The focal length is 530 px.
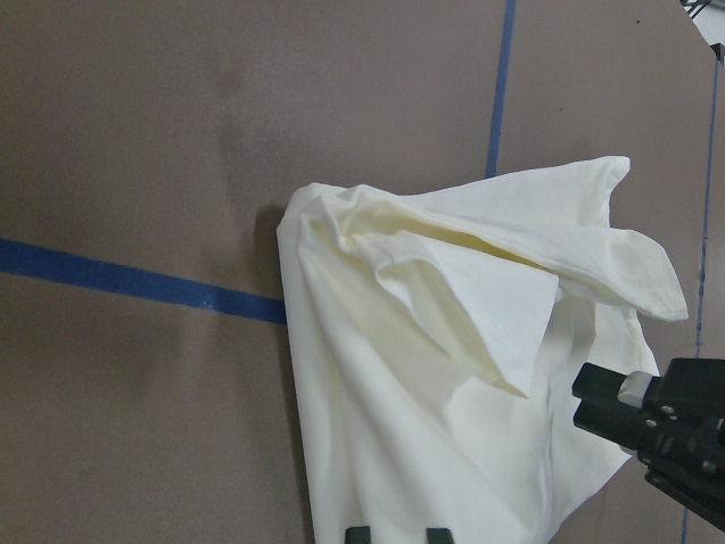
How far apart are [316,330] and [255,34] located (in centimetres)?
12.8

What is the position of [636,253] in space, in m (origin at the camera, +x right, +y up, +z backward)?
(0.168, 0.012, -0.324)

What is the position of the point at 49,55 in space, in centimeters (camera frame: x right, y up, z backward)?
(-10.3, 7.1, -17.4)

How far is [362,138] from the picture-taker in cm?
26.2

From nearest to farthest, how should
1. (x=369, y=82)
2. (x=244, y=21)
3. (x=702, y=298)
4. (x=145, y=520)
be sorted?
(x=145, y=520)
(x=244, y=21)
(x=369, y=82)
(x=702, y=298)

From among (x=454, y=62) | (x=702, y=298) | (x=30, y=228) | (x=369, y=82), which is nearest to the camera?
(x=30, y=228)

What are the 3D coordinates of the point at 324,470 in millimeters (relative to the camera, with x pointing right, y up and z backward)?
(-16, -85, -226)

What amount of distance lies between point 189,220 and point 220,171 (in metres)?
0.024

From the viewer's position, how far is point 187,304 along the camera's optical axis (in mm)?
202

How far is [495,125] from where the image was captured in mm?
336

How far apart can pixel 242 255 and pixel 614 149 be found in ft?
1.178

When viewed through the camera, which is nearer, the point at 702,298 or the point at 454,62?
the point at 454,62

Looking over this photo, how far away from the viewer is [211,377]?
0.681 ft

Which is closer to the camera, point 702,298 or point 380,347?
point 380,347

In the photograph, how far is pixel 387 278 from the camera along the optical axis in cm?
22.0

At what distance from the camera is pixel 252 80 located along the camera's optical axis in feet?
0.729

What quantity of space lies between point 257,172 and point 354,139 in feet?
0.192

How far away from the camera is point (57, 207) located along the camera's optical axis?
17.4 cm

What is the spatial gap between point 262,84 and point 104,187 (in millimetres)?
80

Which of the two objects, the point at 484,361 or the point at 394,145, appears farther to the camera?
the point at 394,145

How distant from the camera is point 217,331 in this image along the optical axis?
210mm

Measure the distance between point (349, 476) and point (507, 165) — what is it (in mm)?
218

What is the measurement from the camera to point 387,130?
10.76 inches
